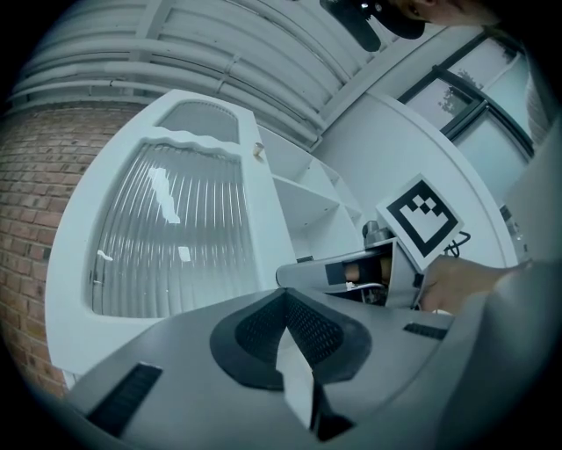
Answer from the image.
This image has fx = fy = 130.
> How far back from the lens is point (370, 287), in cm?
Roughly 10.4 centimeters
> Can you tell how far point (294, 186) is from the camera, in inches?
Roughly 14.8 inches
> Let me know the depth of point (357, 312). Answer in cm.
Roughly 6.1 centimeters
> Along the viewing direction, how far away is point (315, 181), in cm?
Roughly 65.1 centimeters
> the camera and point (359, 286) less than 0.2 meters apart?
Yes
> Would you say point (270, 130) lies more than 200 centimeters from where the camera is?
No
